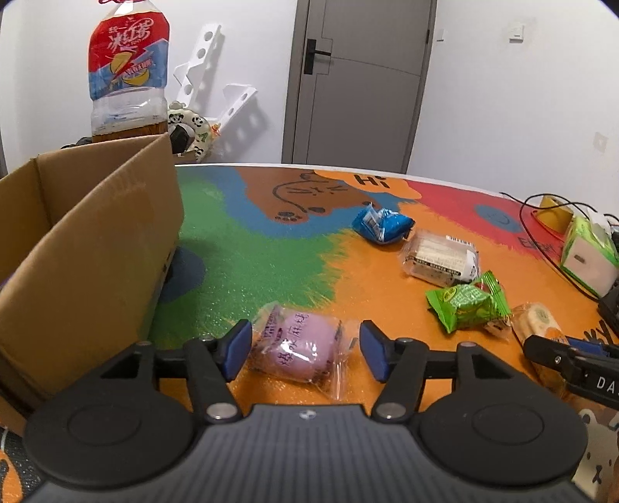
What's the range from the camera to the surface at (176,358) in centimeters? -> 9.2 centimeters
Which sits closer to the camera, the surface at (371,402) or the surface at (323,129), in this frame? -> the surface at (371,402)
Is the distance from the camera to the surface at (167,313) smaller than the distance from the camera to the surface at (290,226)? True or false? -> true
